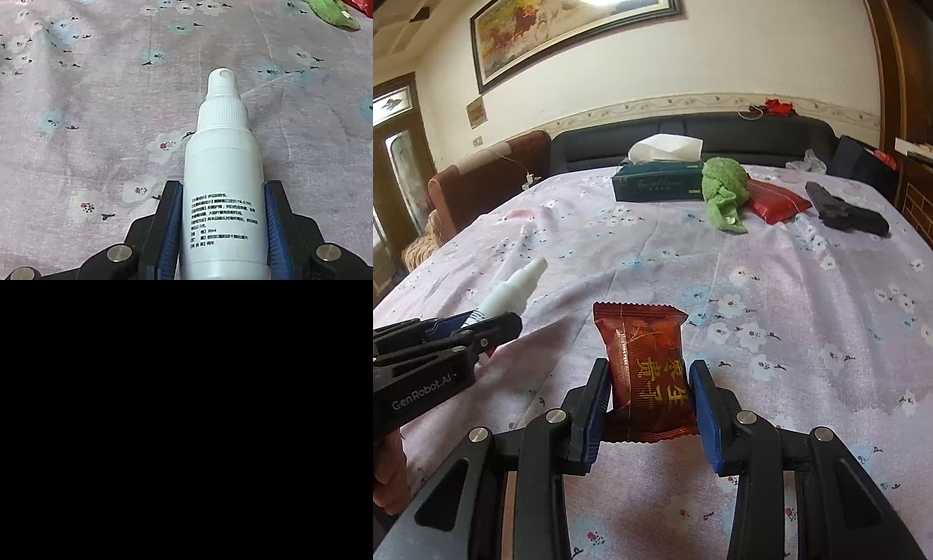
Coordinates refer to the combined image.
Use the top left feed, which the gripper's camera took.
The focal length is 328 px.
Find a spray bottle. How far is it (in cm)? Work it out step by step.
Pixel: (224, 177)
Endpoints: (183, 183), (263, 183)
Span in pixels = 263 - 183 = 80 px
Actual span ≈ 2.8 cm
Distance = focal length * actual span / span in pixels = 328 * 2.8 / 80 = 11.5 cm
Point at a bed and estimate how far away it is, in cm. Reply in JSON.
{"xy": [14, 96], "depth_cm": 19.5}
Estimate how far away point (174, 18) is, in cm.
29.1
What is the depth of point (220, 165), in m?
0.111
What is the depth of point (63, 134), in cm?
17.9
